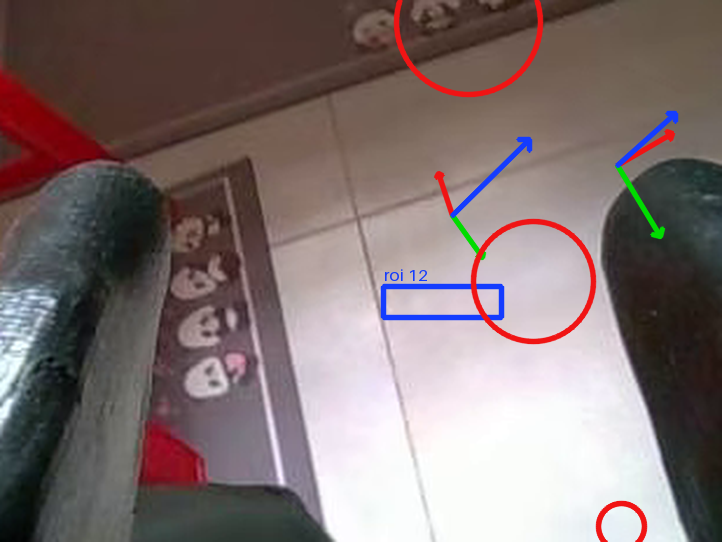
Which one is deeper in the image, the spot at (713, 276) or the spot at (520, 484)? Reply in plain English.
The spot at (520, 484) is the more distant one.
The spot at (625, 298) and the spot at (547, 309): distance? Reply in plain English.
Straight line: 0.744 m.
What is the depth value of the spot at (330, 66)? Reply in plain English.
It's roughly 1.004 m from the lens.
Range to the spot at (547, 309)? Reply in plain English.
0.833 m or so.
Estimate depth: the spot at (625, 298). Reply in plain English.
Estimated at 0.102 m.
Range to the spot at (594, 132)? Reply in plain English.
About 0.887 m.
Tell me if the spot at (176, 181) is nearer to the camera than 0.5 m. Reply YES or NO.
NO
